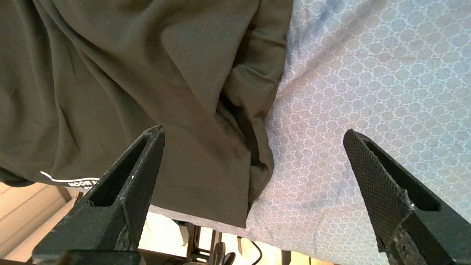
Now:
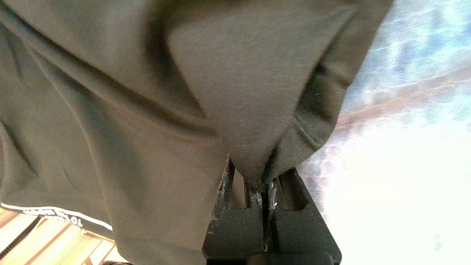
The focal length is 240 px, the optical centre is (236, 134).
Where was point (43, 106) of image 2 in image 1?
[89, 92]
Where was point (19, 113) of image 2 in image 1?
[72, 99]
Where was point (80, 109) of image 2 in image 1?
[115, 90]
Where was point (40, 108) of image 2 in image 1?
[87, 94]
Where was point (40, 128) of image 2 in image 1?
[86, 108]
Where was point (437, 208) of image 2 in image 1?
[341, 126]
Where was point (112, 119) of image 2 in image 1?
[136, 95]
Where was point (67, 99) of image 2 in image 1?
[106, 84]
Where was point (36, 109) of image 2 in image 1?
[84, 95]
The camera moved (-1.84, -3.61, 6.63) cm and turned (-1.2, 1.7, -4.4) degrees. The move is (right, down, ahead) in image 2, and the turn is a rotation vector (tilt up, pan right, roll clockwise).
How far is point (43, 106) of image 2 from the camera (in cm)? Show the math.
Same point in image 1: (89, 92)
Lens distortion: small
With the camera's turn undone = (89, 92) rotated by (1.2, -1.7, 4.4) degrees = (82, 74)
Disparity in x = 82 − 43 = 39 px
Pixels from centre = 82 − 236 = -154 px
Depth = (focal length × move right − pixels from centre × move ahead) / disparity = (240 × (-1.84) − (-154) × 6.63) / 39 = (-441.6 − (-1021.02)) / 39 = 579.42 / 39 = 14.9 cm
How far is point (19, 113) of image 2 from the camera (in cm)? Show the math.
Same point in image 1: (72, 99)
Lens distortion: small
With the camera's turn undone = (72, 99) rotated by (1.2, -1.7, 4.4) degrees = (64, 80)
Disparity in x = 64 − 19 = 45 px
Pixels from centre = 64 − 236 = -172 px
Depth = (focal length × move right − pixels from centre × move ahead) / disparity = (240 × (-1.84) − (-172) × 6.63) / 45 = (-441.6 − (-1140.36)) / 45 = 698.76 / 45 = 15.5 cm
